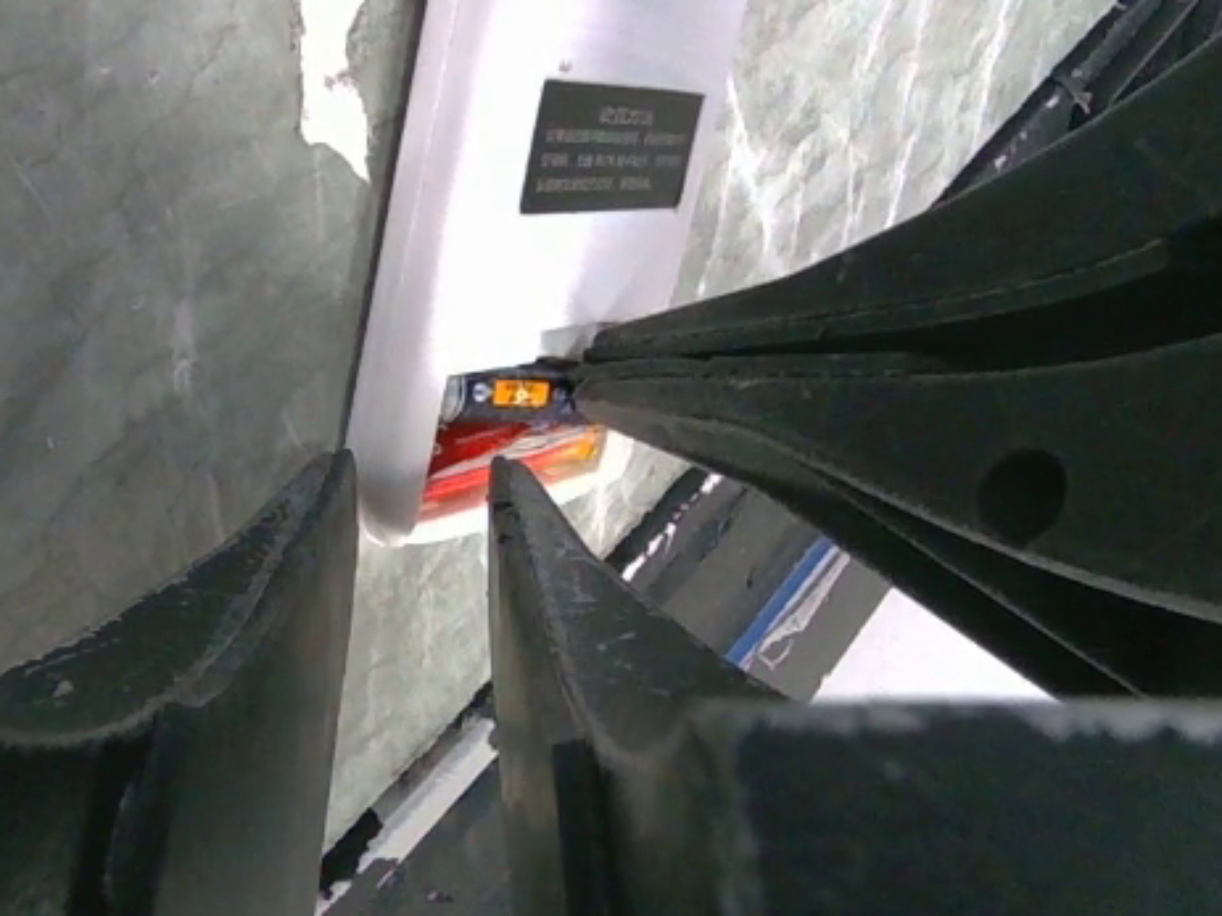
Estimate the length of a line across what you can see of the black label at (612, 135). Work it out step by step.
True size ≈ 1.6 cm
Edges: (606, 208), (616, 87)
Size in pixels = √((616 − 606)² + (208 − 87)²) = 121 px
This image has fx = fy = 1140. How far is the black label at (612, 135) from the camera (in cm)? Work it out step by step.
Depth = focal length × true size / size in pixels = 1140 × 1.6 / 121 = 15.1 cm
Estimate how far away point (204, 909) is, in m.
0.07
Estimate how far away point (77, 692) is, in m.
0.07
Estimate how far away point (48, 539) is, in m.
0.13
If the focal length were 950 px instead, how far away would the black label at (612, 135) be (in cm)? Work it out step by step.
Depth = focal length × true size / size in pixels = 950 × 1.6 / 121 = 12.6 cm
